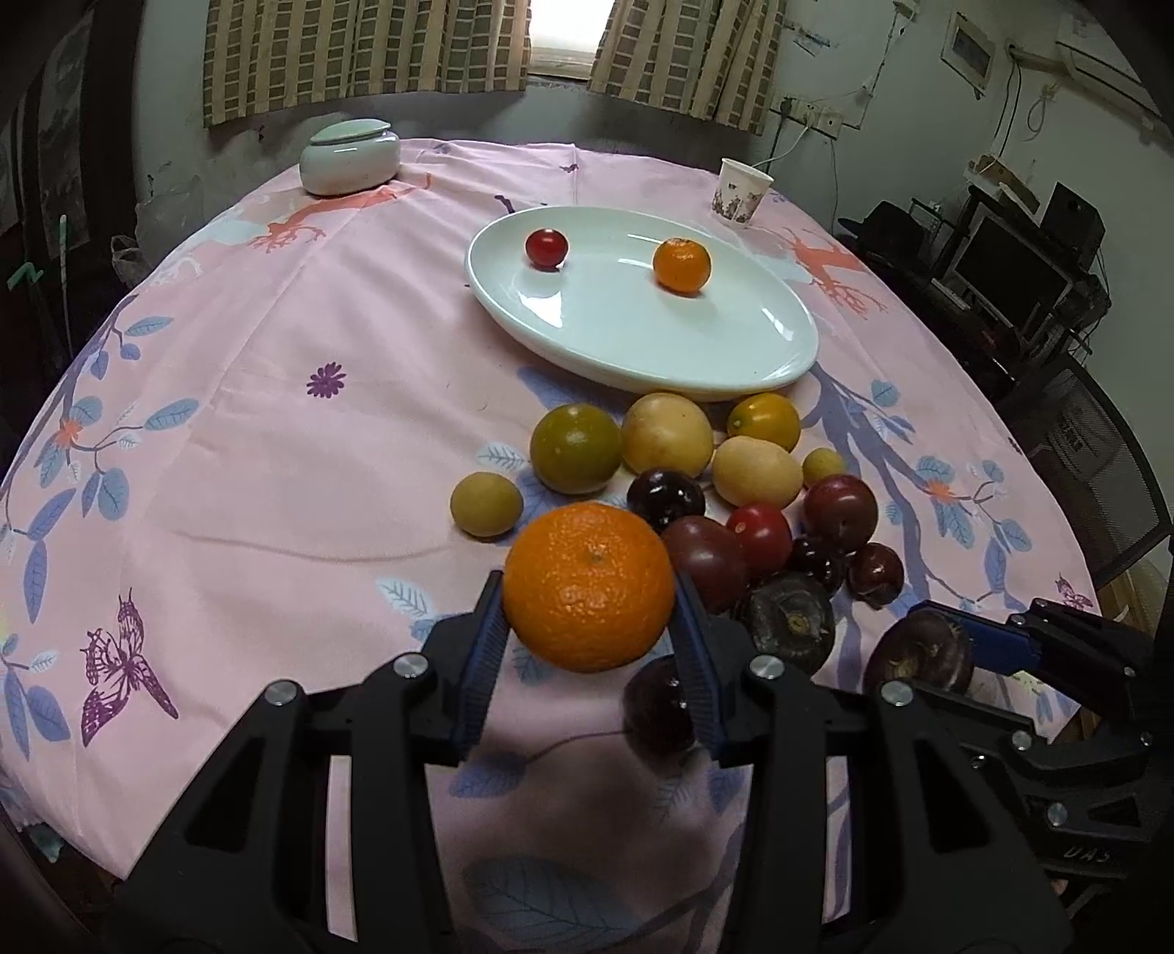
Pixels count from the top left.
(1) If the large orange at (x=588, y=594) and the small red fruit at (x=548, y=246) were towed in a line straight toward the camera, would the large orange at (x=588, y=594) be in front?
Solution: yes
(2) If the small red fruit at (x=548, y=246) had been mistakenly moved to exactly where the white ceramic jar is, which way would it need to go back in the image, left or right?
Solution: right
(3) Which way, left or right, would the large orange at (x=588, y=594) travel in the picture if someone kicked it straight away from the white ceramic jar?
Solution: right
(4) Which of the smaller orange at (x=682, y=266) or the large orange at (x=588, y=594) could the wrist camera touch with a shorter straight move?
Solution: the large orange
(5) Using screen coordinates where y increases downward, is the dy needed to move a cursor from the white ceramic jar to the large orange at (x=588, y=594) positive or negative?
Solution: positive
